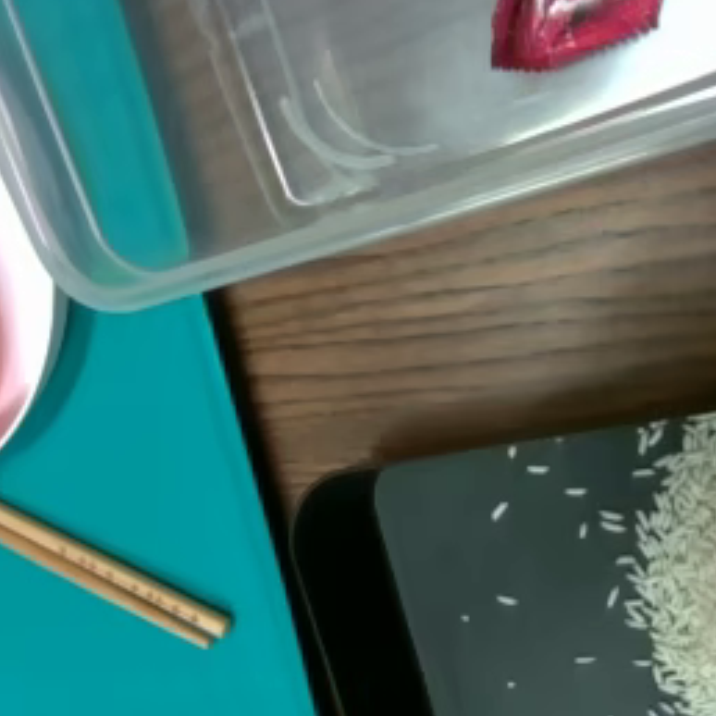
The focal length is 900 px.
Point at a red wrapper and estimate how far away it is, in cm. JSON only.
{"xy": [575, 4], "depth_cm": 21.8}
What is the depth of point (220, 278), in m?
0.178
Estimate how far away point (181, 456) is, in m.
0.319
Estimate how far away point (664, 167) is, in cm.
23.7
